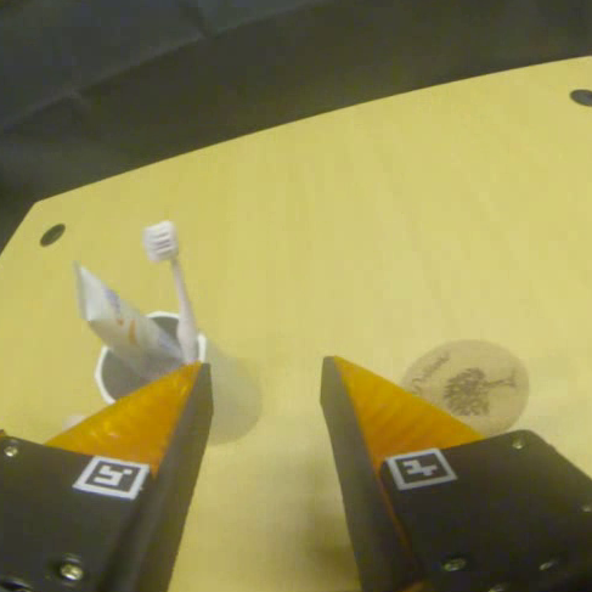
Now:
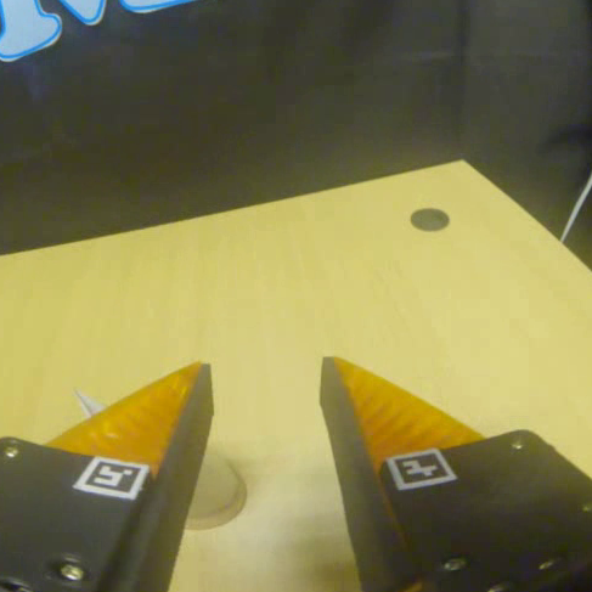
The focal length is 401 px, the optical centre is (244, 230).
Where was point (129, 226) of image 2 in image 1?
[285, 122]
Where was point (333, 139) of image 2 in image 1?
[483, 28]
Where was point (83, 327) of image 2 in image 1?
[277, 212]
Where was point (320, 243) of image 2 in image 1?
[501, 118]
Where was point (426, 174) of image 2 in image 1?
[563, 65]
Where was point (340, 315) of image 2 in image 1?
[553, 171]
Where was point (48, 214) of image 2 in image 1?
[192, 117]
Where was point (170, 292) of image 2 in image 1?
[368, 168]
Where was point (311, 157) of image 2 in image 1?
[466, 45]
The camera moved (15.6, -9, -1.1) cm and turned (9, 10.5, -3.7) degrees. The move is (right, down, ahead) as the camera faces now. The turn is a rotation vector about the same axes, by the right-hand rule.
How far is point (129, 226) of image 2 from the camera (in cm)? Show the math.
Match in image 1: (285, 122)
Lens distortion: too large to triangulate
Depth by eye ≈ 66.9 cm
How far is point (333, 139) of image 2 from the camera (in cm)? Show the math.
Match in image 1: (483, 28)
Lens distortion: too large to triangulate
Depth by eye ≈ 57.4 cm
